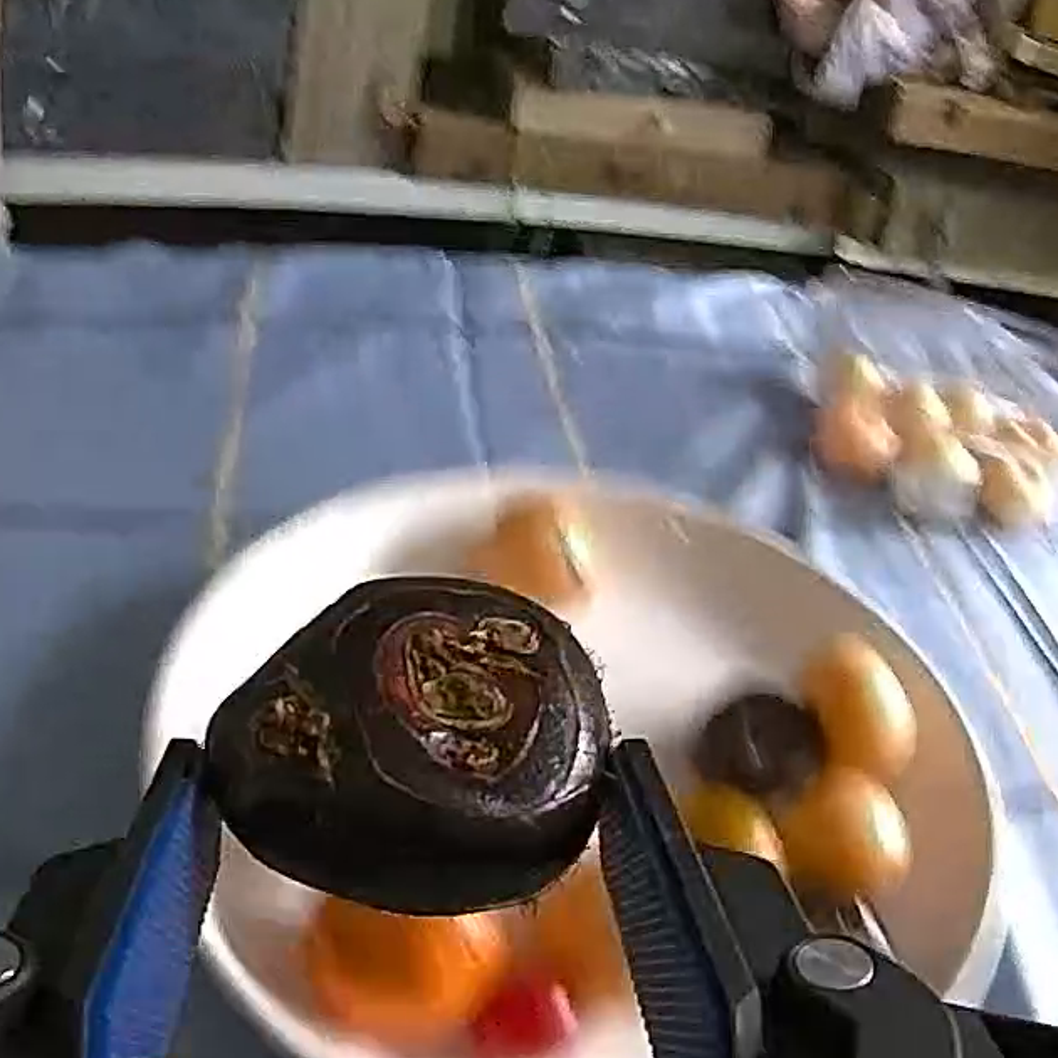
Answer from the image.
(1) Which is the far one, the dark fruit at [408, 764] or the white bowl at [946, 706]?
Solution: Of the pair the dark fruit at [408, 764] and the white bowl at [946, 706], the one farther out is the white bowl.
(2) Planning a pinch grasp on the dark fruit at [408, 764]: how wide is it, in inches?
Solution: Edge to edge, the dark fruit at [408, 764] spans 1.7 inches.
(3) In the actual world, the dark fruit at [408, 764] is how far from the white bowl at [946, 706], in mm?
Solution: The actual distance between the dark fruit at [408, 764] and the white bowl at [946, 706] is close to 271 millimetres.
